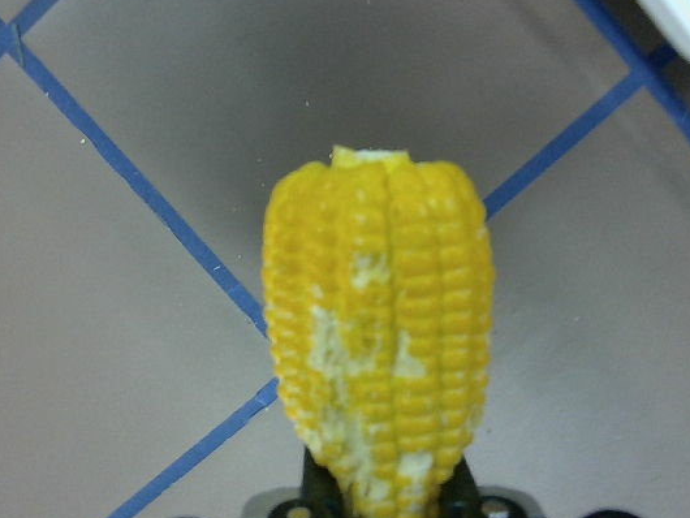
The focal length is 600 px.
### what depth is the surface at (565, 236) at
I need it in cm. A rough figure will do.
33

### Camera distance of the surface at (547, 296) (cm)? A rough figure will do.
34

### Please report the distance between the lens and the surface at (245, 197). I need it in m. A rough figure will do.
0.33

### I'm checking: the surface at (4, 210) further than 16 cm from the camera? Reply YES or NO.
YES

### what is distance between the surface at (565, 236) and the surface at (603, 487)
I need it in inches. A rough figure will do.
6

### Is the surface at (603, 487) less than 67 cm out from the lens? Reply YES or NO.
YES

